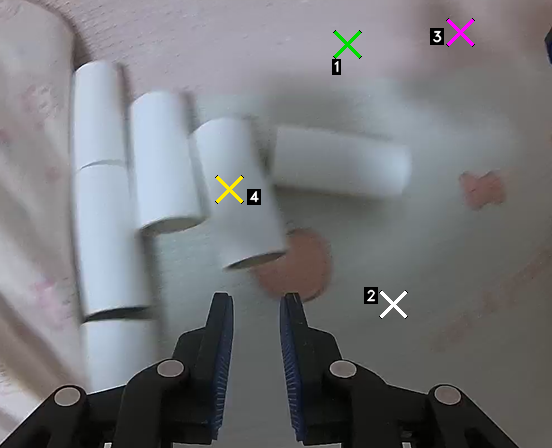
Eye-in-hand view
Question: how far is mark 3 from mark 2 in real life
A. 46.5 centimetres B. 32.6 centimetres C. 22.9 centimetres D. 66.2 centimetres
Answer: B

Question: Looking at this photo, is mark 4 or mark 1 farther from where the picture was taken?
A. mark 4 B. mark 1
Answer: B

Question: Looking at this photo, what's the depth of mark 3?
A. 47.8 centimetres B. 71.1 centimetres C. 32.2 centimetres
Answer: C

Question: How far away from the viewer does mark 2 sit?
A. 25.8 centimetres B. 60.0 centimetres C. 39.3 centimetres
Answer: A

